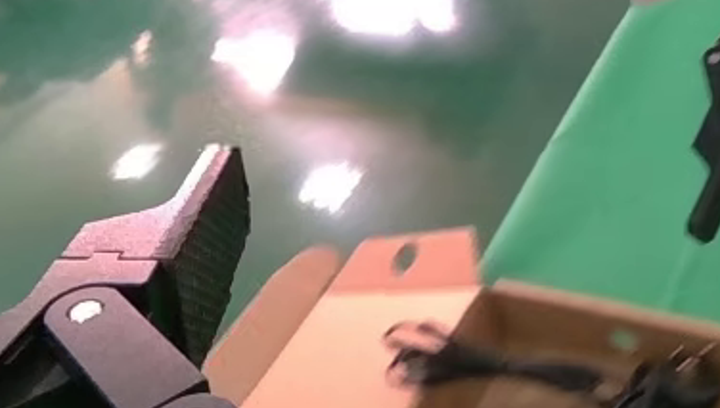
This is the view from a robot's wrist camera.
The depth of the point at [408, 12] exceeds that of the point at [629, 221] by 7 feet.
The actual distance between the point at [629, 221] and the point at [267, 374] is close to 1 foot.
Seen from the camera, of the point at [533, 389] and the point at [284, 123] the further one is the point at [284, 123].
The vector from the point at [533, 389] to the point at [8, 136] has a length of 9 feet.
The distance between the camera and the point at [215, 2] comes out to 11 feet.
The point at [408, 12] lies at a distance from the point at [284, 123] of about 2 feet.
